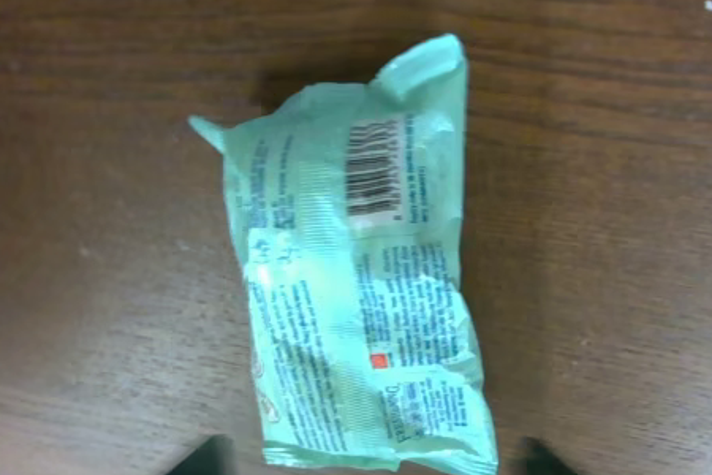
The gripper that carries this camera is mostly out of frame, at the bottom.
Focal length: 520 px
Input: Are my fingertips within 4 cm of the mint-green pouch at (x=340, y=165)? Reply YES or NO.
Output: NO
